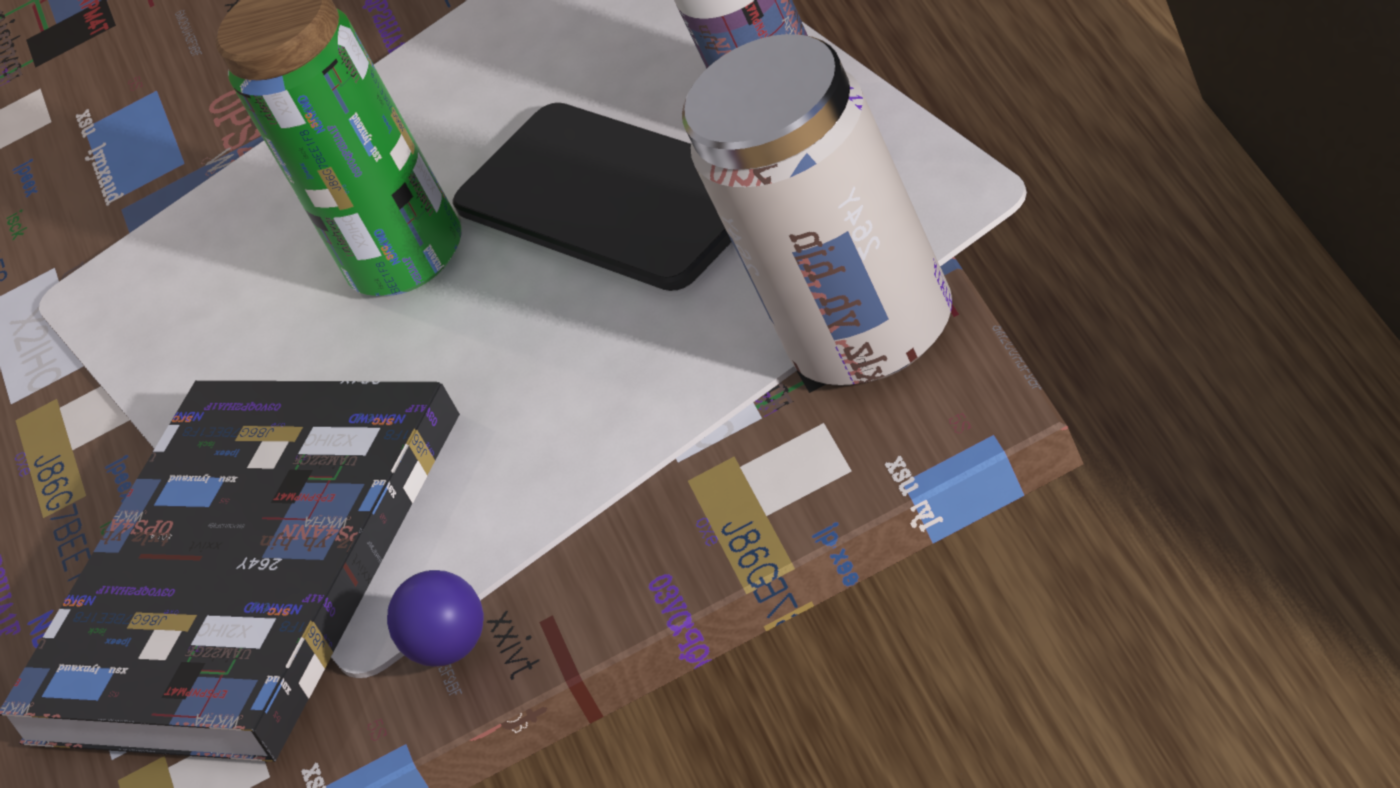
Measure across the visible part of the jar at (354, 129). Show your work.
True span ~ 5.9 cm
Edge pixels: (282, 170), (396, 107)
Span in the image = sqrt((396 - 282)**2 + (170 - 107)**2) = 130 px
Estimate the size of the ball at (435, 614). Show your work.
True span ~ 3.9 cm
Edge pixels: (435, 570), (435, 665)
Span in the image = 665 - 570 = 95 px
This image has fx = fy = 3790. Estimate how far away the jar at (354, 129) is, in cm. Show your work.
Distance = focal length * true span / span in the image = 3790 * 5.9 / 130 = 172.0 cm
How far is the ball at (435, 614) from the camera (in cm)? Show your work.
Distance = focal length * true span / span in the image = 3790 * 3.9 / 95 = 155.6 cm
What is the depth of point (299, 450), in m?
1.677
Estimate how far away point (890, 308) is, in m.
1.573
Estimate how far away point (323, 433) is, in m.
1.679
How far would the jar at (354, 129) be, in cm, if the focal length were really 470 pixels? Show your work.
Distance = focal length * true span / span in the image = 470 * 5.9 / 130 = 21.3 cm
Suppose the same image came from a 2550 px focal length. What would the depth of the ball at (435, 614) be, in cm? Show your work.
Distance = focal length * true span / span in the image = 2550 * 3.9 / 95 = 104.7 cm
